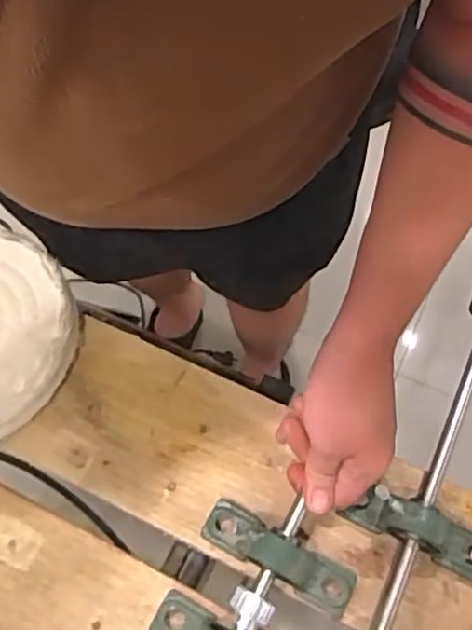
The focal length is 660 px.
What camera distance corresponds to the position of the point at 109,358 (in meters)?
0.621

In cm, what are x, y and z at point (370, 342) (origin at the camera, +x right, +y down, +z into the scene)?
(9.8, 1.8, 46.9)

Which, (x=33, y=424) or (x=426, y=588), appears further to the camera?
(x=33, y=424)

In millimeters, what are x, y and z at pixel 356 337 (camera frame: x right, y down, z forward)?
(89, 14, 477)

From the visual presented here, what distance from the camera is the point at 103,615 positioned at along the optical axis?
547 millimetres

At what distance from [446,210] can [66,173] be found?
0.242 meters

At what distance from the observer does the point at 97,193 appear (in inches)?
15.95

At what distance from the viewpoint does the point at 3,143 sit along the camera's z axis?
0.381m

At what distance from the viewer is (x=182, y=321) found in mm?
1457

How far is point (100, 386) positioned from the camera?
2.012 feet

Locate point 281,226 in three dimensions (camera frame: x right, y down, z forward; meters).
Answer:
(0.045, -0.085, 0.612)

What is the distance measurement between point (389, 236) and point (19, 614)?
39.7 cm

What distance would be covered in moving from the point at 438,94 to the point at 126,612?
1.447ft

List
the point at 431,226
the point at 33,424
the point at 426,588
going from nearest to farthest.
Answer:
the point at 431,226 < the point at 426,588 < the point at 33,424

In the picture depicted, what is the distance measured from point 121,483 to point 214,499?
0.253 feet

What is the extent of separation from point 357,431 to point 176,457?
17.3 centimetres

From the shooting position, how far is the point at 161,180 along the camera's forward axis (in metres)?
0.389

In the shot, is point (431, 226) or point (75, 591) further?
point (75, 591)

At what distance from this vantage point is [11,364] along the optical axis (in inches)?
23.00

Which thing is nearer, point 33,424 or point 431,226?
point 431,226

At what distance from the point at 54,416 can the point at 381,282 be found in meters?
0.310

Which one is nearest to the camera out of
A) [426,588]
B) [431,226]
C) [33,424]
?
[431,226]

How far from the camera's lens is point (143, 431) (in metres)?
0.594
